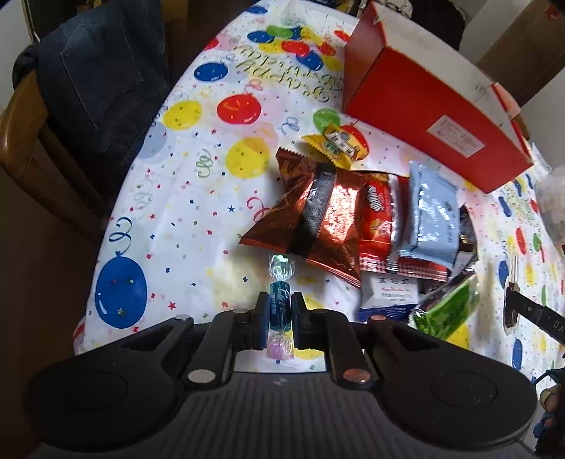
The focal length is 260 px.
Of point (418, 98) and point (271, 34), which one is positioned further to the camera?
point (271, 34)

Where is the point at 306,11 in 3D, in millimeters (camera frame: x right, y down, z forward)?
(55, -457, 393)

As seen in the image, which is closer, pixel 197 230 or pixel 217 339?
pixel 217 339

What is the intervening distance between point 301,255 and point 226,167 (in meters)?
0.104

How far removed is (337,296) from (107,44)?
465 millimetres

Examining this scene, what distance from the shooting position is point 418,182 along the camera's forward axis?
7.74 inches

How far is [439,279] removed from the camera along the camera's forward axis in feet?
0.672

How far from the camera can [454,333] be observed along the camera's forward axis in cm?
22.6

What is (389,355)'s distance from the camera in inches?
2.74

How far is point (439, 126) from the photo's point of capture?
25.4 cm

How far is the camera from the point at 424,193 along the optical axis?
193mm

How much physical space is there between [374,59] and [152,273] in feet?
0.920

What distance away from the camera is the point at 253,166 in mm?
229

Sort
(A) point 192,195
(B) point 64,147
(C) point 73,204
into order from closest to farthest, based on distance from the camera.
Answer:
1. (A) point 192,195
2. (B) point 64,147
3. (C) point 73,204

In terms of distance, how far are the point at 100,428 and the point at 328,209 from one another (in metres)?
0.170

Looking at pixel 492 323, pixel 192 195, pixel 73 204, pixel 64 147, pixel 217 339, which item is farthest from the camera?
pixel 73 204

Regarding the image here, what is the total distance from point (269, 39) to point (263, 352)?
0.400 m

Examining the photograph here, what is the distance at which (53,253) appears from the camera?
308mm

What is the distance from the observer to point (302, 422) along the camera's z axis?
0.147ft

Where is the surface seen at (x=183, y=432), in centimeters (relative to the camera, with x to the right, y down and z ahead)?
(-2.0, 4.0, 4.0)

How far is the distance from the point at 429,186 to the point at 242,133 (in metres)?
0.178

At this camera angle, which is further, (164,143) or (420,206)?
(164,143)

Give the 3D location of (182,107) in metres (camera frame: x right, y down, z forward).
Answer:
(-0.099, -0.130, 0.234)
